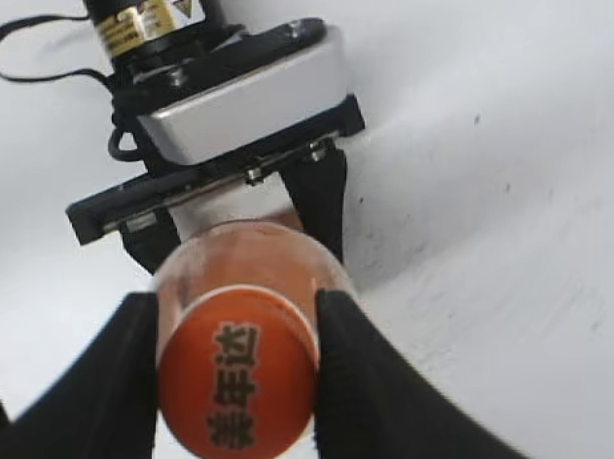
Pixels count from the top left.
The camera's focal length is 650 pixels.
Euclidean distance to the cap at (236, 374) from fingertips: 1.2 cm
